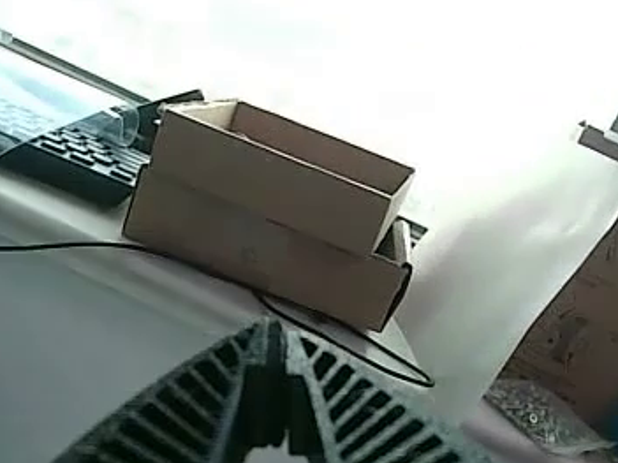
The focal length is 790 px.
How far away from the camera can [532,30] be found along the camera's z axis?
686 millimetres

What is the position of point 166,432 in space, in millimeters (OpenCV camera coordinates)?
(-19, 26, 105)

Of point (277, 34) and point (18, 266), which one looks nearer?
point (18, 266)

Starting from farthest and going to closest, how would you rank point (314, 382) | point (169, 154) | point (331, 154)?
point (331, 154)
point (169, 154)
point (314, 382)

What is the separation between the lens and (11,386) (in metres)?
0.534

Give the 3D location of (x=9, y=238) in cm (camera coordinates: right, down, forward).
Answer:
(-17.6, 0.4, 47.6)

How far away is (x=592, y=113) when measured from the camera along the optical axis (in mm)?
685

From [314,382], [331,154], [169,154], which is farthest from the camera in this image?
[331,154]

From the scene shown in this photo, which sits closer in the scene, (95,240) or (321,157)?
(95,240)

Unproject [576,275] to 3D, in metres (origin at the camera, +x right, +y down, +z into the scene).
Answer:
(0.178, 0.029, 0.523)

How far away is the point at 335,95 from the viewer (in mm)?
751

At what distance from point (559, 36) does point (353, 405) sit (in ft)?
2.096

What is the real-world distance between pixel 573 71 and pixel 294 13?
259 mm

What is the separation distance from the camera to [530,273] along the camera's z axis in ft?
1.477

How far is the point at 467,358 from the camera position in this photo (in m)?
0.474

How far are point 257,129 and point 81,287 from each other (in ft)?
0.642

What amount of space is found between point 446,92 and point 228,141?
1.063 feet

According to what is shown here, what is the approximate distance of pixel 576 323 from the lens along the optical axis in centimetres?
53.0

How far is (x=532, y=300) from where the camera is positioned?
17.17 inches

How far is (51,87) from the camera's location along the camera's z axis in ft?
2.148

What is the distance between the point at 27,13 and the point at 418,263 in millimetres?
472

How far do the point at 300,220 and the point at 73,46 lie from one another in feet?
1.421

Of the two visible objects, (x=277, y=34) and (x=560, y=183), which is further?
(x=277, y=34)
